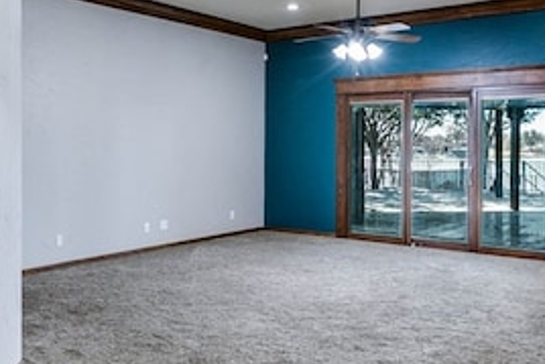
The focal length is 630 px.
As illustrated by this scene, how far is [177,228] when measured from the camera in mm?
7541

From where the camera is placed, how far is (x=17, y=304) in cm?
330

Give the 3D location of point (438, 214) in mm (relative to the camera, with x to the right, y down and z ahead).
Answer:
(1985, 380, 7646)

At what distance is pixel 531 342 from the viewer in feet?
13.1

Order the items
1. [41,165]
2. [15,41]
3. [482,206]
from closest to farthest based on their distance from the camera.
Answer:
[15,41]
[41,165]
[482,206]

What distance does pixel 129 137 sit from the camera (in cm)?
682

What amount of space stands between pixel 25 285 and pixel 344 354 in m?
2.97

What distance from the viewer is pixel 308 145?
846 cm

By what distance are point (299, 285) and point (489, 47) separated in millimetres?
3537

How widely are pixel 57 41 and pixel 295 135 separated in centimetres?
358

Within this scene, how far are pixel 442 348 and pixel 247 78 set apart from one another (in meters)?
5.35

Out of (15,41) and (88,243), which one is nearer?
(15,41)

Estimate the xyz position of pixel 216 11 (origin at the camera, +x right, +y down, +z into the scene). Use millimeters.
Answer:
(-662, -2019, 7360)

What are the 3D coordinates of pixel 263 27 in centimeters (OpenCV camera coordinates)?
(-13, -207, 834)

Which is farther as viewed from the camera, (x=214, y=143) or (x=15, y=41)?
(x=214, y=143)

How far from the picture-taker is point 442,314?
4.65 metres

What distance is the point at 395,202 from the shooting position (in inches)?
311

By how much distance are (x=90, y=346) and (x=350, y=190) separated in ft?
16.1

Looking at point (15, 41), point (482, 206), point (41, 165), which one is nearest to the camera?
point (15, 41)

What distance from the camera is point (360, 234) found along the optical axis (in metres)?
8.11

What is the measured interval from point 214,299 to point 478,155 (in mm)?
3706

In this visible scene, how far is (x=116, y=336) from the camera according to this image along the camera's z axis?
13.2 ft

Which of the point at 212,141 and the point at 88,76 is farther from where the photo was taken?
the point at 212,141
